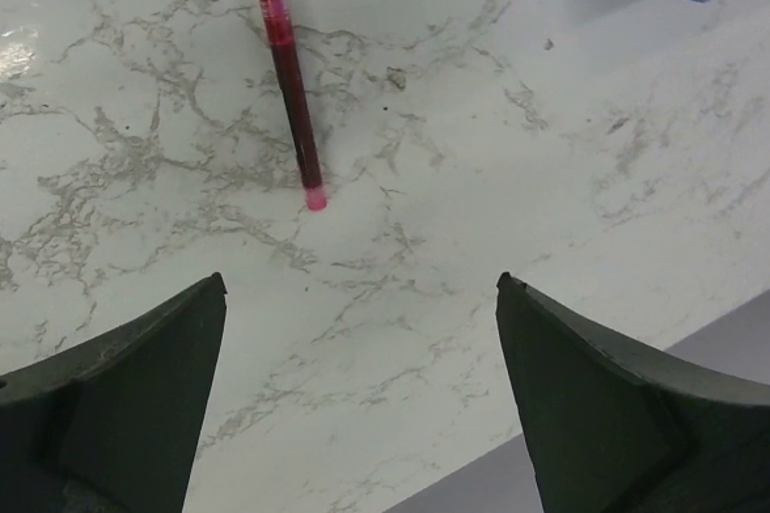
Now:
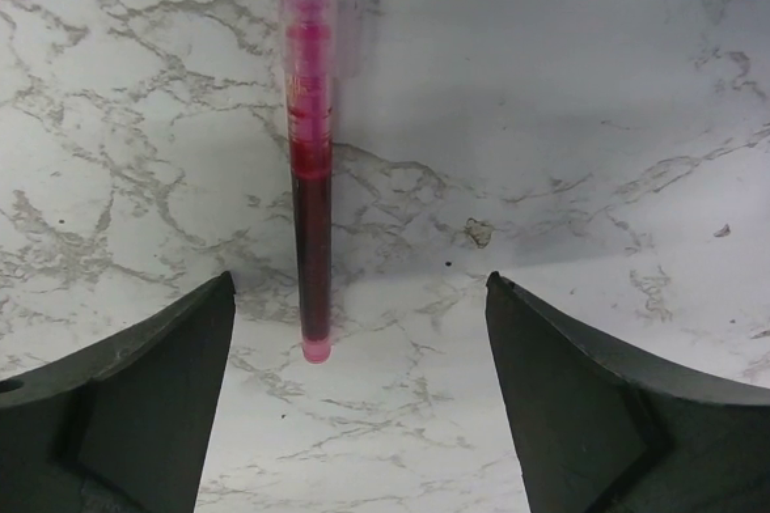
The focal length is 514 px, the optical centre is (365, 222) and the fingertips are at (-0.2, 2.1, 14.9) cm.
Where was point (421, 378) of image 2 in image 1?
[396, 224]
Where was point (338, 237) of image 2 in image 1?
[309, 101]
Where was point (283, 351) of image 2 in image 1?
[293, 217]
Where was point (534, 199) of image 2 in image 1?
[423, 43]
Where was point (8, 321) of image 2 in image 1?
[95, 232]
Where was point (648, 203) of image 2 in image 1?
[494, 32]
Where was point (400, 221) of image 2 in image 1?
[345, 79]
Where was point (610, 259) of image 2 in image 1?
[488, 82]
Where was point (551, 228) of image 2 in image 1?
[441, 64]
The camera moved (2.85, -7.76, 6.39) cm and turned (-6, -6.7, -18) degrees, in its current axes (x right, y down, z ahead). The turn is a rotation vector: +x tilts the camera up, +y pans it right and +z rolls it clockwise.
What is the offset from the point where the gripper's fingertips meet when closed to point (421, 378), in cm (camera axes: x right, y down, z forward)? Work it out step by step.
Same point in image 1: (396, 224)
Lens distortion: small
Without the rotation = (396, 224) rotated by (6, 6.7, 18) degrees = (463, 190)
Shift in y = 190 - 378 = -188 px
Pixels from centre = 190 - 222 = -32 px
Depth = (focal length * move down - pixels from centre * move ahead) / shift = (514 * (-7.76) - (-32) * 6.39) / (-188) = (-3988.64 - (-204.48)) / (-188) = -3784.16 / (-188) = 20.1 cm
Right of the camera = (x - centre x) * depth / focal length = (421 - 365) * 20.1 / 514 = 2.2 cm
Down from the camera = (y - centre y) * depth / focal length = (378 - 222) * 20.1 / 514 = 6.1 cm
From the fingertips = (right, down, depth) - fingertips = (2.2, 6.1, 20.1) - (-0.2, 2.1, 14.9) = (2.4, 4.0, 5.2) cm
Between the fingers? no
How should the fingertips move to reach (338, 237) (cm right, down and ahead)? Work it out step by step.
Same point in image 1: (309, 101)
Lens distortion: small
Without the rotation = (309, 101) rotated by (6, 6.7, 18) degrees = (417, 41)
Shift in y = 41 - 237 = -196 px
Pixels from centre = 41 - 222 = -181 px
Depth = (focal length * move down - pixels from centre * move ahead) / shift = (514 * (-7.76) - (-181) * 6.39) / (-196) = (-3988.64 - (-1156.59)) / (-196) = -2832.05 / (-196) = 14.4 cm
Right of the camera = (x - centre x) * depth / focal length = (338 - 365) * 14.4 / 514 = -0.8 cm
Down from the camera = (y - centre y) * depth / focal length = (237 - 222) * 14.4 / 514 = 0.4 cm
From the fingertips = (right, down, depth) - fingertips = (-0.8, 0.4, 14.4) - (-0.2, 2.1, 14.9) = (-0.6, -1.7, -0.5) cm
Between the fingers? maybe
